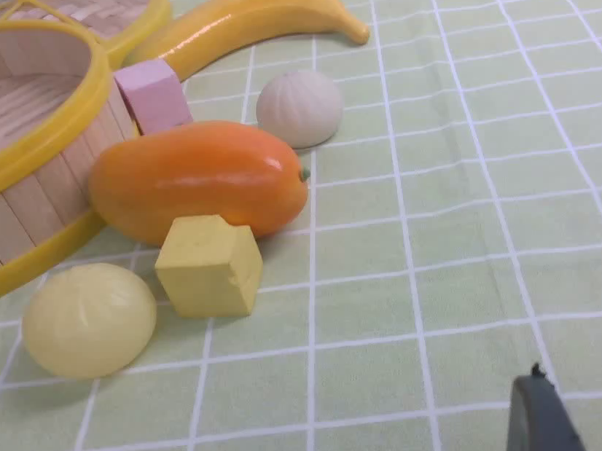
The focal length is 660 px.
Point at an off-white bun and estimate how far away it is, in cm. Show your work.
Location: (299, 106)
Endpoints: (266, 85), (337, 128)
Size in pixels = √((337 − 266)² + (128 − 85)²) = 83 px
True size ≈ 5.1 cm
Distance from the camera = focal length × true size ÷ size in pixels = 660 × 5.1 ÷ 83 = 40.6 cm
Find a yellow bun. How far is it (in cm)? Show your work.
Location: (91, 312)
Endpoints: (89, 264), (89, 377)
Size in pixels = 377 − 264 = 113 px
True size ≈ 5.1 cm
Distance from the camera = focal length × true size ÷ size in pixels = 660 × 5.1 ÷ 113 = 29.8 cm
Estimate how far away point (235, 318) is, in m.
0.32
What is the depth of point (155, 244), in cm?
35.6
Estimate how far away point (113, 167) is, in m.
0.34
